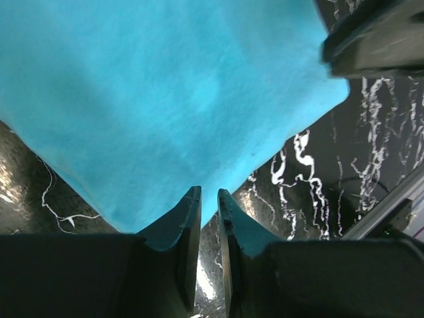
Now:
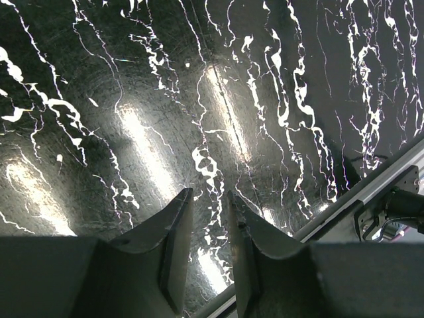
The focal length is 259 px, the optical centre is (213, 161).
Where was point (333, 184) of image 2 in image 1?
[326, 233]
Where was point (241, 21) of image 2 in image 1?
hidden
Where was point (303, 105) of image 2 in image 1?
[303, 155]
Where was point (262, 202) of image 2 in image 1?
hidden
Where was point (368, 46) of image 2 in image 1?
[382, 79]
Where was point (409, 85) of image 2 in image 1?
[417, 116]
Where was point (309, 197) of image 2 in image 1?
hidden
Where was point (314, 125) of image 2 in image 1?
[312, 176]
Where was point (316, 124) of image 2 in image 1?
[315, 174]
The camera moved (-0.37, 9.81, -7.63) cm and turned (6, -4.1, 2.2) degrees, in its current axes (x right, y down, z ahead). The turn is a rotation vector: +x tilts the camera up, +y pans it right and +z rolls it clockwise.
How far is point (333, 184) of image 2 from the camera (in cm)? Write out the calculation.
Match in image 1: (326, 233)
Lens distortion: small
With the camera's turn undone = (326, 233) rotated by (-6, 4.1, -2.2) degrees = (357, 261)
Shift in y = 261 − 184 = 77 px
Pixels from centre = 261 − 161 = 100 px
Depth = (focal length × move down − pixels from centre × move ahead) ÷ shift = (259 × 9.81 − 100 × (-7.63)) ÷ 77 = (2540.79 − (-763)) ÷ 77 = 3303.79 ÷ 77 = 42.9 cm
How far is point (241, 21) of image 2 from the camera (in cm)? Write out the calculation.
Match in image 1: hidden, so can't triangulate
Depth ≈ 29.2 cm
